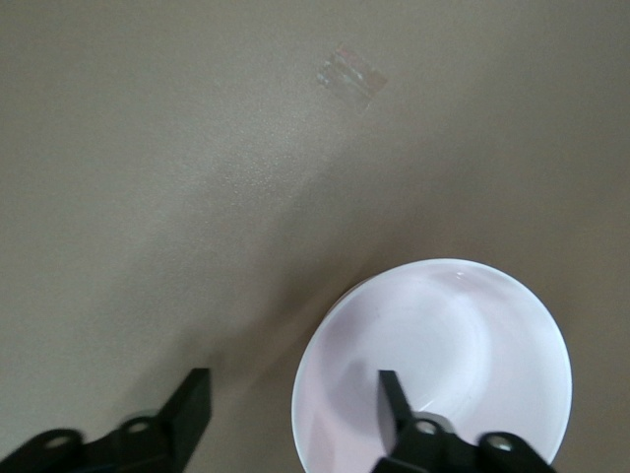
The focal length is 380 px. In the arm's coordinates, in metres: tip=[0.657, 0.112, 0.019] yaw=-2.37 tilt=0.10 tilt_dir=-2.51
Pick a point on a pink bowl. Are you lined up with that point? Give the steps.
Pink bowl: pixel (453, 345)
Going straight down, the gripper lands at: (293, 381)
Offset right in the image ≈ 0.086 m
Offset up in the image ≈ 0.000 m
Image right, in the arm's axes = (cos(yaw), sin(yaw)) = (cos(-2.37), sin(-2.37)) = (-0.717, -0.697)
Image up, in the arm's axes = (-sin(yaw), cos(yaw)) = (0.697, -0.717)
Move = offset right × image right + offset up × image up = 0.086 × (-0.717, -0.697) + 0.000 × (0.697, -0.717) = (-0.062, -0.060) m
New position = tip + move = (0.657, 0.112) + (-0.062, -0.060) = (0.595, 0.052) m
Length of the move = √((-0.062)² + (-0.060)²) = 0.086 m
Lined up (within 0.02 m)? 0.086 ≥ 0.02, so no
